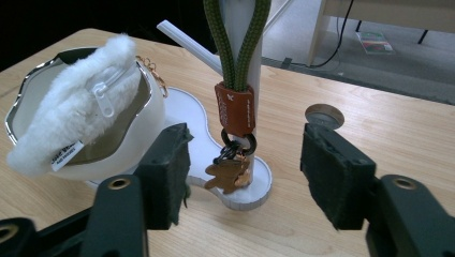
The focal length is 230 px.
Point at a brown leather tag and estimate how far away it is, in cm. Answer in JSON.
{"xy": [234, 109], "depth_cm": 13.9}
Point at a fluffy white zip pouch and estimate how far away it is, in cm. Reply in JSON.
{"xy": [69, 115], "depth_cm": 15.0}
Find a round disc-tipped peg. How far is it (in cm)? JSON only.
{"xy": [257, 185], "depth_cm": 23.1}
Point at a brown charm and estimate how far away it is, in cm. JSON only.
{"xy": [228, 174], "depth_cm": 19.2}
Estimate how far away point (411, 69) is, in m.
1.450
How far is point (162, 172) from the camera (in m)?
0.068
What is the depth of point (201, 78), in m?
0.379
